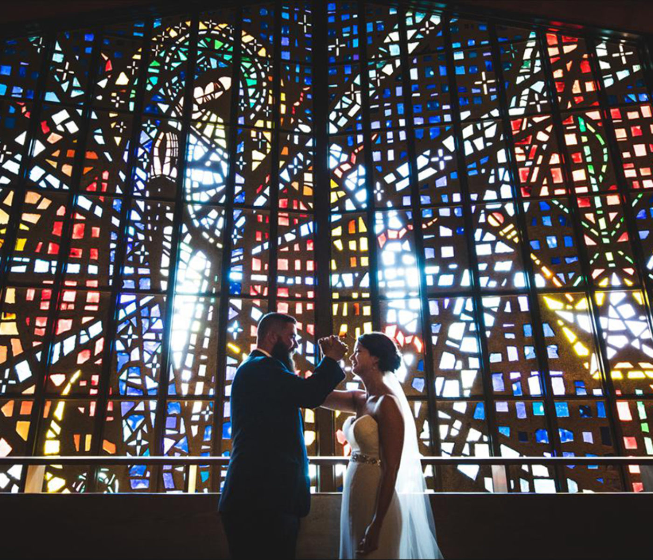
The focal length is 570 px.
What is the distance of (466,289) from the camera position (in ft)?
16.6

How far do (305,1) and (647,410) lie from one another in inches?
206

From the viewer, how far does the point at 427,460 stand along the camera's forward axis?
3732 mm

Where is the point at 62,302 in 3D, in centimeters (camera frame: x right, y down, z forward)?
(-220, 18, 477)

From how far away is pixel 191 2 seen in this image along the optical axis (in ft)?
19.9

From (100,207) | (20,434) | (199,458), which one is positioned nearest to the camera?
(199,458)

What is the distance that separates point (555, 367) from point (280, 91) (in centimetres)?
371

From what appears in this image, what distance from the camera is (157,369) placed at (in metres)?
4.68

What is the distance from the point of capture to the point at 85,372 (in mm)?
4586

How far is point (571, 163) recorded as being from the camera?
536cm

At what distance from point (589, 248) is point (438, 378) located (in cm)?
178

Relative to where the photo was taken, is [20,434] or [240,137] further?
[240,137]

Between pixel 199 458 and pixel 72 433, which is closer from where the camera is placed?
pixel 199 458

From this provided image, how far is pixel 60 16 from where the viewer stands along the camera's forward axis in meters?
5.35

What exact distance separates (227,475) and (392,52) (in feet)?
16.6

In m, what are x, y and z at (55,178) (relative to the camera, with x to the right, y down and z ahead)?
(-2.42, -0.91, 5.12)

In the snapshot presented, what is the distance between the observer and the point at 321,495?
3.45 m

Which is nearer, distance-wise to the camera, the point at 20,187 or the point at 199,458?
the point at 199,458

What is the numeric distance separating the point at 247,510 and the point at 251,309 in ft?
9.74

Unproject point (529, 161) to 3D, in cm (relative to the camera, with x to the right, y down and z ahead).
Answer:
(191, -112, 541)

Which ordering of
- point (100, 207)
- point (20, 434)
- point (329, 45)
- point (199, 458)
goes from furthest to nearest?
point (329, 45) > point (100, 207) > point (20, 434) > point (199, 458)

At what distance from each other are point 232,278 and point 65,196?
5.43 ft

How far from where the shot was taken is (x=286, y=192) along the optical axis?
5449mm
